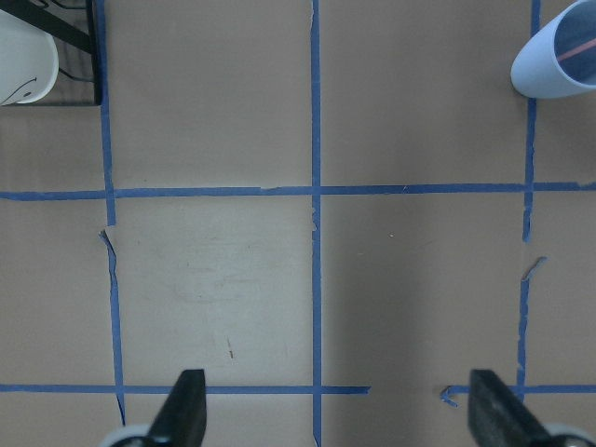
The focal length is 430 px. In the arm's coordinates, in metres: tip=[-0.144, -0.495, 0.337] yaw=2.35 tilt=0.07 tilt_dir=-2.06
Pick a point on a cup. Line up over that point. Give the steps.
Cup: pixel (555, 64)
Going straight down, the gripper lands at: (320, 260)
Offset right in the image ~ 0.210 m
Offset up in the image ~ 0.184 m
Image right, in the arm's axes = (cos(yaw), sin(yaw)) = (cos(2.35), sin(2.35)) = (-0.703, 0.711)
Image up, in the arm's axes = (-sin(yaw), cos(yaw)) = (-0.711, -0.703)
Move = offset right * image right + offset up * image up = 0.210 * (-0.703, 0.711) + 0.184 * (-0.711, -0.703) = (-0.278, 0.020) m
Goal = tip + move = (-0.144, -0.495) + (-0.278, 0.020) = (-0.422, -0.475) m
Distance to move = sqrt((-0.278)**2 + 0.020**2) = 0.279 m
Already lined up (within 0.02 m)? 0.279 >= 0.02, so no
